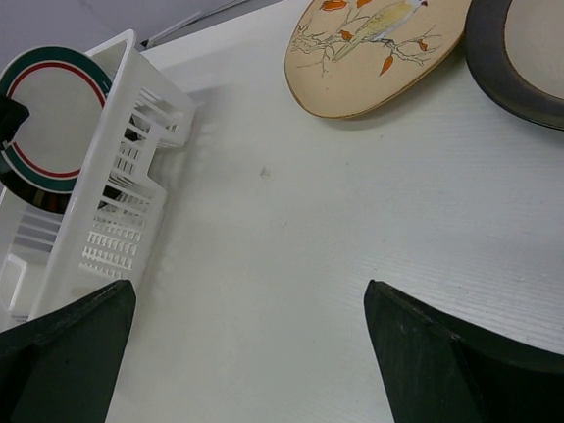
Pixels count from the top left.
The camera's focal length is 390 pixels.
**Imagine wiping the image blank with a sideways stroke beginning at the left border. Does the dark-rimmed plate @ column 525, row 59 vanish ahead of the centre point?**
No

**To push the dark-rimmed plate @ column 525, row 59 off the nearer of the photo's left and right edges, which side of it do I poke, left or right?**
Left

